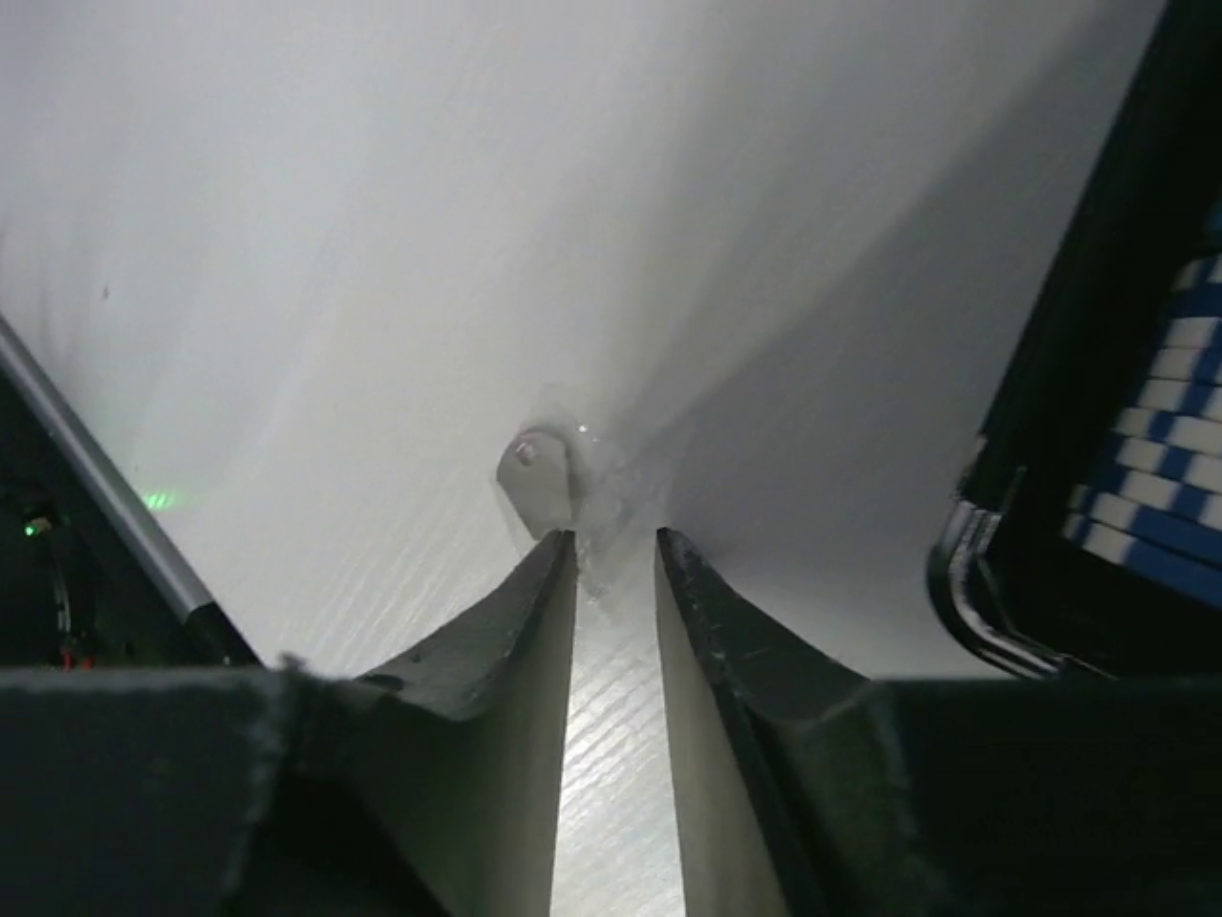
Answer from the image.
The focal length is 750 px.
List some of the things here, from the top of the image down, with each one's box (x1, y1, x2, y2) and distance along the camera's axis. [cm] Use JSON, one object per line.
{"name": "blue white checkered cloth", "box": [1064, 256, 1222, 608], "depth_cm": 7.6}
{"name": "small grey metal part", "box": [496, 430, 575, 539], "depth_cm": 16.3}

